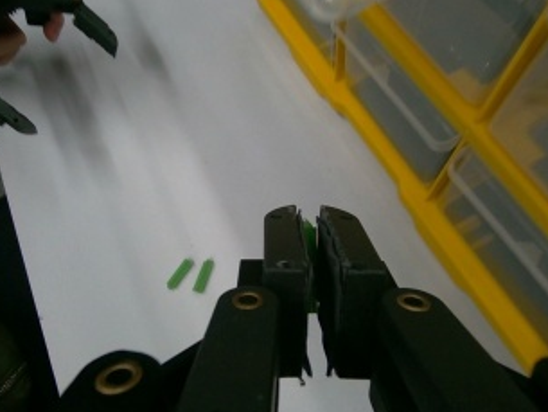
What is the depth value of point (444, 53), in millimeters? Answer: The distance from the camera to point (444, 53) is 188 millimetres.
Looking at this photo, what's the depth of point (327, 125), in millimeters? Answer: The distance from the camera to point (327, 125) is 333 millimetres.
Which one's nearer, point (415, 65) or point (38, 322)? Answer: In the depth comparison of point (415, 65) and point (38, 322), the closer one is point (415, 65).
